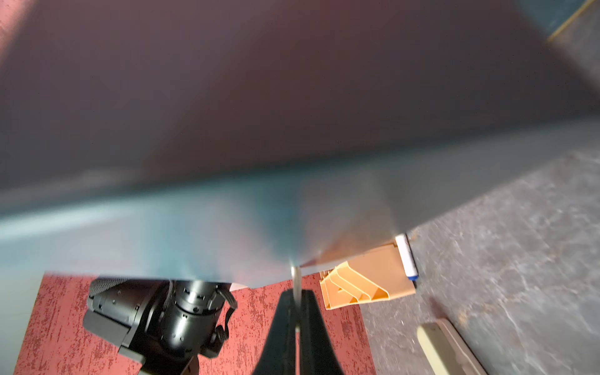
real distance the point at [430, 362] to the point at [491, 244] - 15 cm
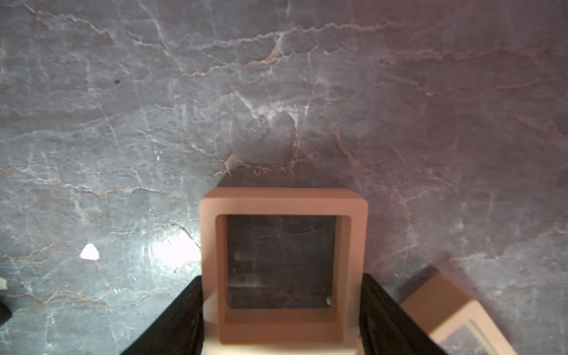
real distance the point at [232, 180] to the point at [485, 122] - 13 cm
